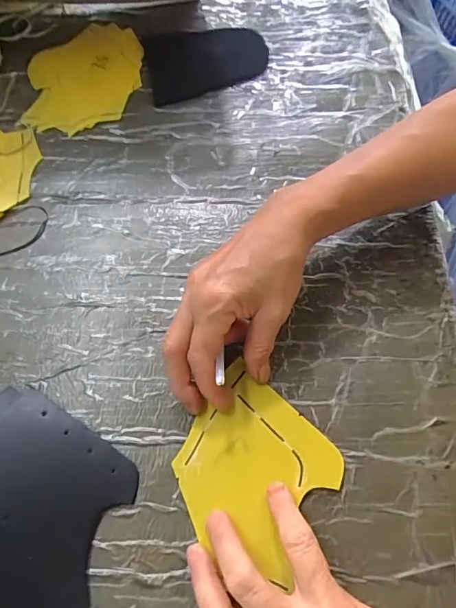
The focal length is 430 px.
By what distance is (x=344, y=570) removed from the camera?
0.260m

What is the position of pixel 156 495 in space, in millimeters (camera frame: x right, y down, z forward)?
(-47, 127, 281)

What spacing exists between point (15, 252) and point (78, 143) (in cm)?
12.4

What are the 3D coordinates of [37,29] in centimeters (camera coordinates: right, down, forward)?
(-20.7, -29.8, 46.3)

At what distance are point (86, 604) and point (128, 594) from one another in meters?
0.025

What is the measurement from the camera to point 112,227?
1.202ft

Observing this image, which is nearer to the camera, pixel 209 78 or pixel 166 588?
pixel 166 588

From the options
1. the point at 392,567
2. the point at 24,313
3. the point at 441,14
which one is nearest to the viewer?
the point at 392,567

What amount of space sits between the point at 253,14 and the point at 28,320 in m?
0.397

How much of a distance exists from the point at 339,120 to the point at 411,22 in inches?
19.84

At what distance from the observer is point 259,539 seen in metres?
0.266

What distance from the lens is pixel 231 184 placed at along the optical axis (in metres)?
0.381

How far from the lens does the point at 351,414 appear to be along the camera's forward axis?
11.69 inches

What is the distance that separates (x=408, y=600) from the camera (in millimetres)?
253

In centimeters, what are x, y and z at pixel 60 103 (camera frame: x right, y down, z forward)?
(-16.7, -19.9, 42.3)

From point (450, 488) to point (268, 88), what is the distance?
14.86 inches

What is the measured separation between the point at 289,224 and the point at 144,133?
8.32 inches

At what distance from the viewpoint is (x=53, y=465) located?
0.280 metres

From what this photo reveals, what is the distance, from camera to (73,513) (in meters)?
0.274

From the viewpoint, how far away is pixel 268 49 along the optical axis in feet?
1.447

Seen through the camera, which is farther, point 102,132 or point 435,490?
point 102,132

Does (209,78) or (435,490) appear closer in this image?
(435,490)

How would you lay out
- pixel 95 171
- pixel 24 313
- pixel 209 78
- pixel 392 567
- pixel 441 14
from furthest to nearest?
pixel 441 14, pixel 209 78, pixel 95 171, pixel 24 313, pixel 392 567
